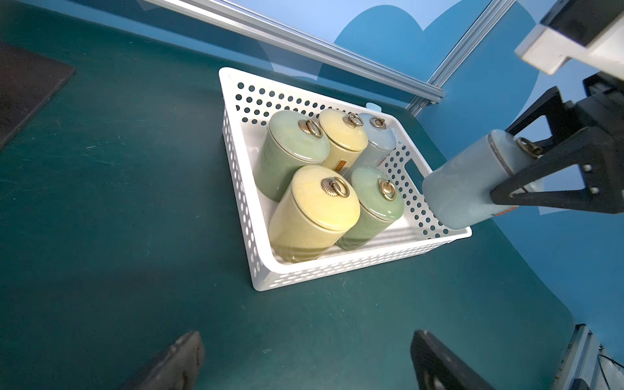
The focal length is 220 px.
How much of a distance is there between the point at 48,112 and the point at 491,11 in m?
0.918

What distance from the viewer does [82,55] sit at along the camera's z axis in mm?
281

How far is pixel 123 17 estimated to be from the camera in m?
0.339

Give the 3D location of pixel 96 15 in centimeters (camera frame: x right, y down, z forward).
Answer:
(-31.3, -27.3, 32.4)

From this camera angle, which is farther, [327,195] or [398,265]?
[398,265]

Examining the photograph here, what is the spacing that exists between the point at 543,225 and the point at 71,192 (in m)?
0.859

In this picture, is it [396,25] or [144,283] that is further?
[396,25]

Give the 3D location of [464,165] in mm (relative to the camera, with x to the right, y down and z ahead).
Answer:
(168, -46, 234)

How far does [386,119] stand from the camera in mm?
426

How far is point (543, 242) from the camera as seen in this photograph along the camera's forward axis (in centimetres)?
53.5

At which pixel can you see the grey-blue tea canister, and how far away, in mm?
(466,191), 234 mm

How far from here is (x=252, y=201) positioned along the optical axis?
0.176 metres

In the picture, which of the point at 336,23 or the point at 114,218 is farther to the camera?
the point at 336,23

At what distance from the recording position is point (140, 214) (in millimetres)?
214

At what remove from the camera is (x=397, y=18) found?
0.511 m

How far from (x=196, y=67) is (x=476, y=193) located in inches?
17.43

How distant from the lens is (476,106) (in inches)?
24.89

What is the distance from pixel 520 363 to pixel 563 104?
14.41 inches
